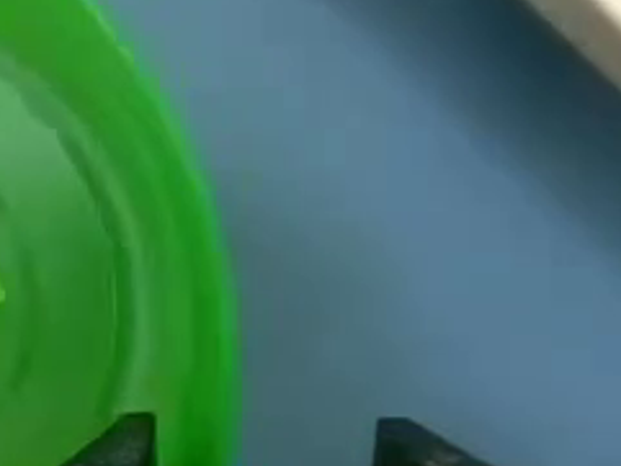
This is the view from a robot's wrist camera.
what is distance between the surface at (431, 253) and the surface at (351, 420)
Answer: around 3.0 centimetres
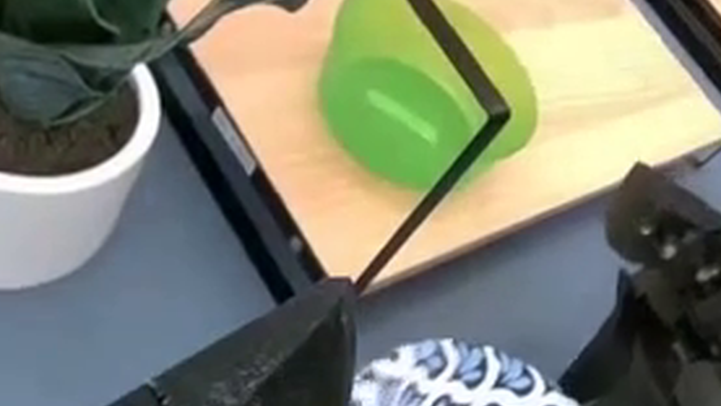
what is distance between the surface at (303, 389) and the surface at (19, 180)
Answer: around 26.2 centimetres
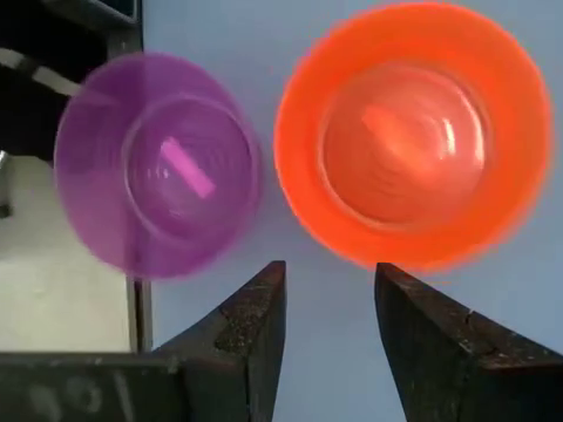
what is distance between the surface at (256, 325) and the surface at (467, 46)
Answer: around 18.0 centimetres
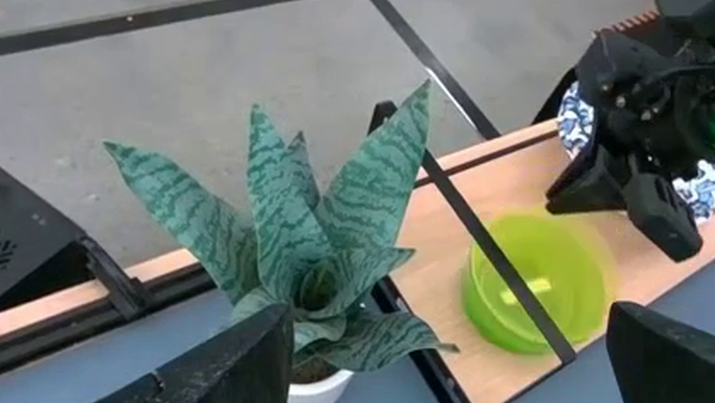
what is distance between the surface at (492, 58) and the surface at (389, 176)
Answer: around 217.8 centimetres
